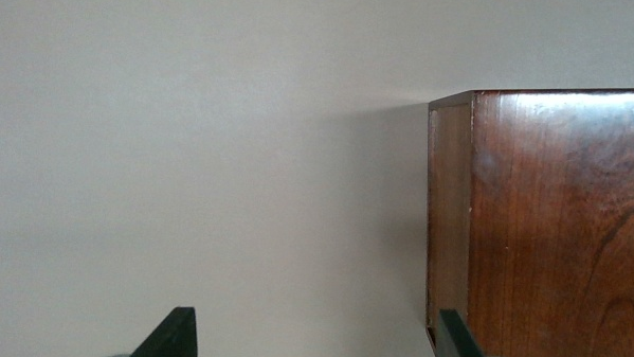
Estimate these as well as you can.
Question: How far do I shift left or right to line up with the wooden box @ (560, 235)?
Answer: Roughly 22.3 cm to the right.

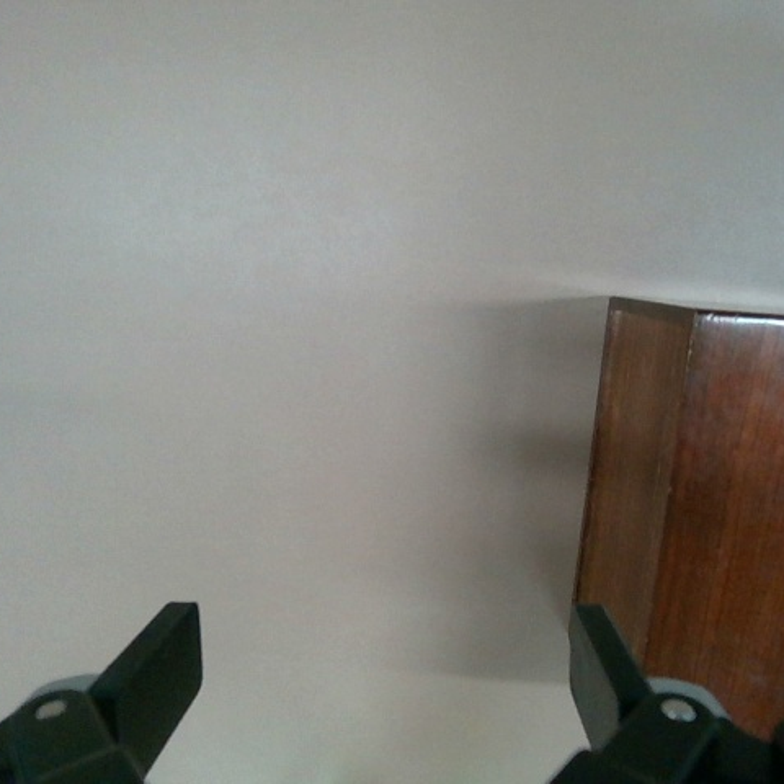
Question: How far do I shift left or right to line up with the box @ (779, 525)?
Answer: Roughly 23.6 cm to the right.

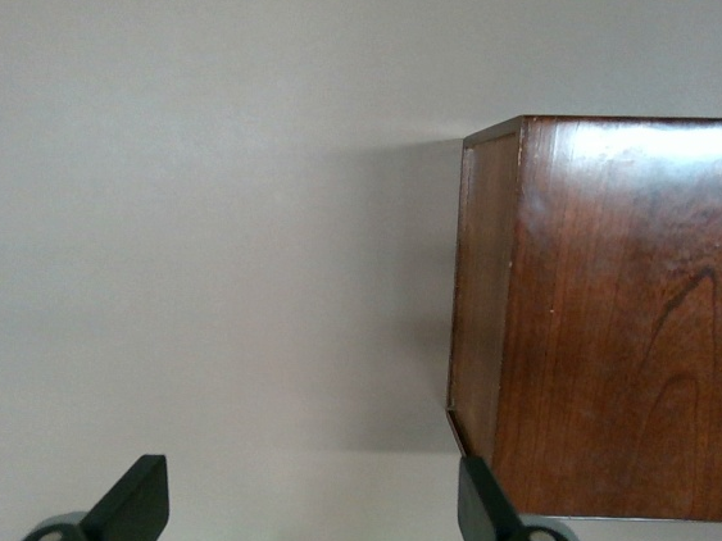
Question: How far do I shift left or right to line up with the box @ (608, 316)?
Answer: Roughly 22.6 cm to the right.

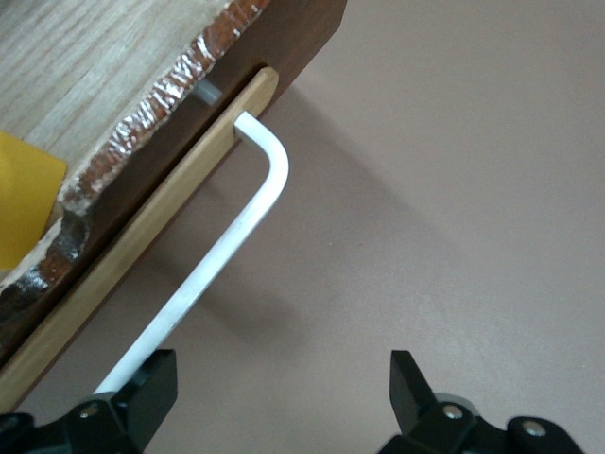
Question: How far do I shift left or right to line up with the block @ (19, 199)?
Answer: Roughly 14.0 cm to the left.

